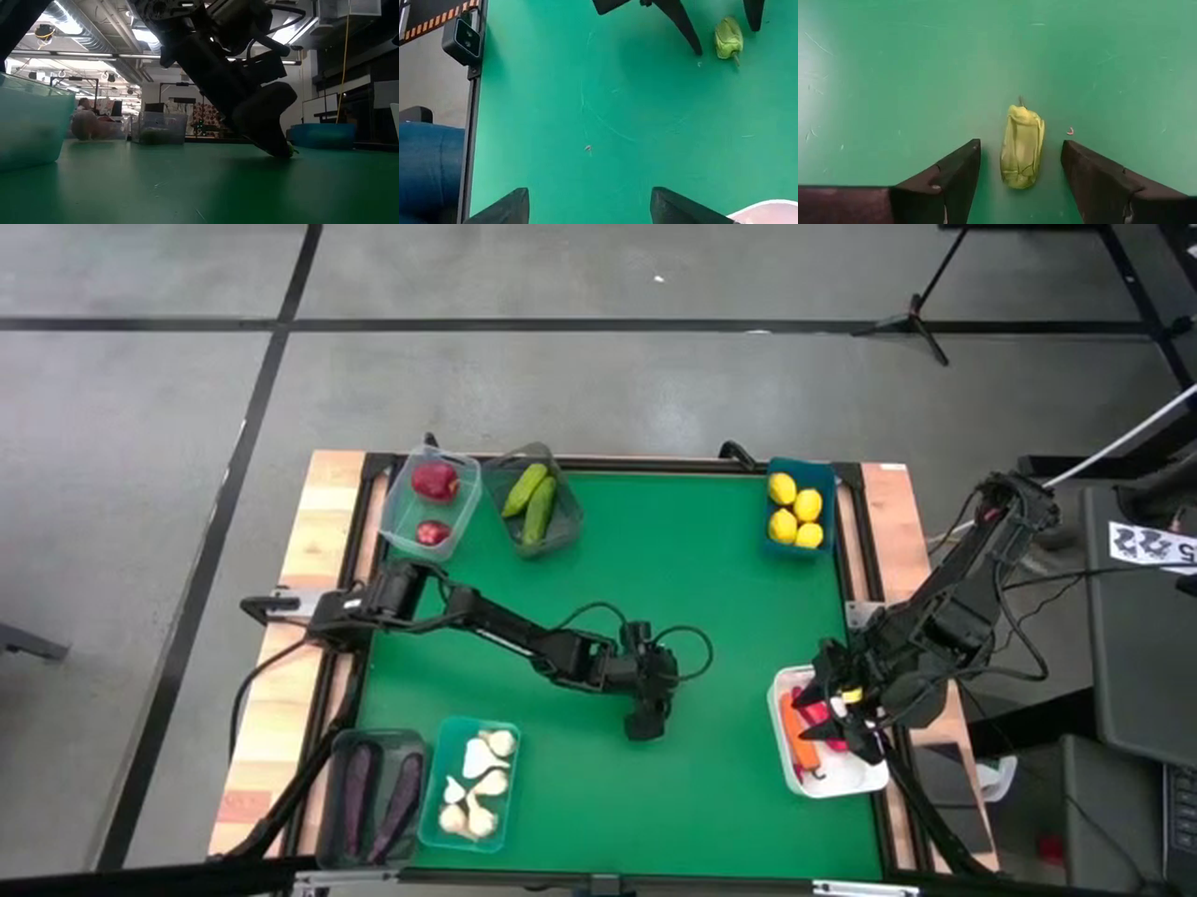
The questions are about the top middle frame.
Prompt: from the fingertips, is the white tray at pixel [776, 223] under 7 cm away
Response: Nope.

